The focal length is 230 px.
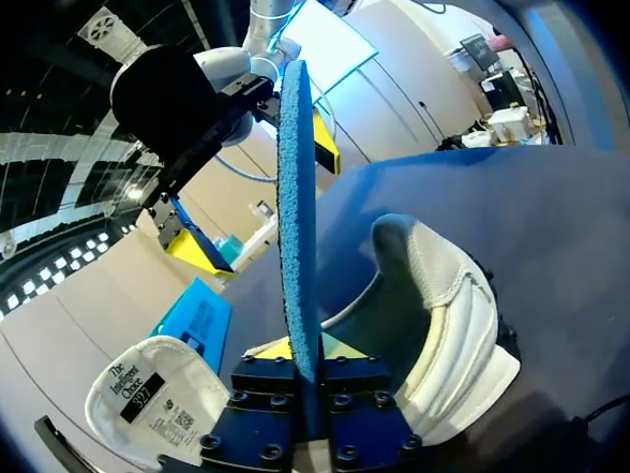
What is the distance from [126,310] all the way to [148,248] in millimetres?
841

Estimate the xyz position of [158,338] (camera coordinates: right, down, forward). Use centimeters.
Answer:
(-8.6, 5.4, 9.2)

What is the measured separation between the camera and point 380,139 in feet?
6.548

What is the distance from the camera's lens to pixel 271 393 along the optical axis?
66mm

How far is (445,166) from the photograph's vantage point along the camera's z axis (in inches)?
13.90

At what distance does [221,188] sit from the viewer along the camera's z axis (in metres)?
2.102

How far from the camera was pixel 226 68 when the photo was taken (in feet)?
0.740

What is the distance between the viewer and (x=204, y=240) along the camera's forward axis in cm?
12.1

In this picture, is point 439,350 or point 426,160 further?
point 426,160

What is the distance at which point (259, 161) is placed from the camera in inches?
78.57

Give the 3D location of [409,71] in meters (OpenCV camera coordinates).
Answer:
(0.987, -1.736, 1.749)

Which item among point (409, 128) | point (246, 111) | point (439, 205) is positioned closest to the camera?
point (246, 111)

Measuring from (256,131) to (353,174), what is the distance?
145.9cm

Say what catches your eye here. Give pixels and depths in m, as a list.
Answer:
- insole (295, 222): 0.067 m
- shoe (453, 319): 0.069 m

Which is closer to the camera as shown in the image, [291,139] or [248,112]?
[291,139]

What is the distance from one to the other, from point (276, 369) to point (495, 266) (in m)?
0.193

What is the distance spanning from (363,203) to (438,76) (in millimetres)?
2439

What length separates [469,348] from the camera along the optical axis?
0.070 meters
